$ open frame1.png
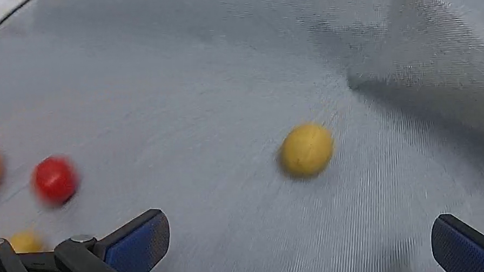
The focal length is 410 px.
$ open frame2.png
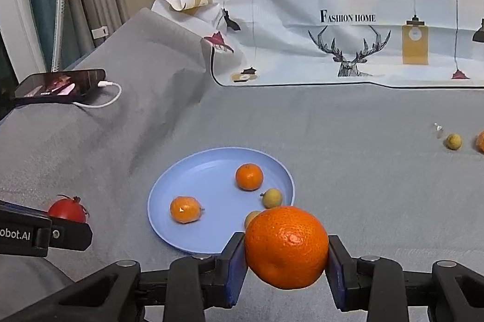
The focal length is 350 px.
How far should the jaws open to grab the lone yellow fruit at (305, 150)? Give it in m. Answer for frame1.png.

0.027 m

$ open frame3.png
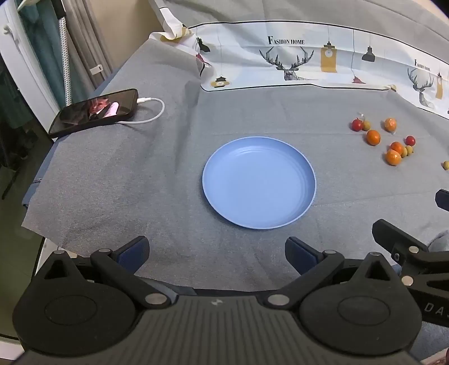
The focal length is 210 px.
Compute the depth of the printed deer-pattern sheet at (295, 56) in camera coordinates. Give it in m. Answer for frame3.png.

0.569 m

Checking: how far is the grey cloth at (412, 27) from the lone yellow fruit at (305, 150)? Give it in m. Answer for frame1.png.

0.091 m

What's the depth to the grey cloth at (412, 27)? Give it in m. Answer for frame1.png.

0.218 m

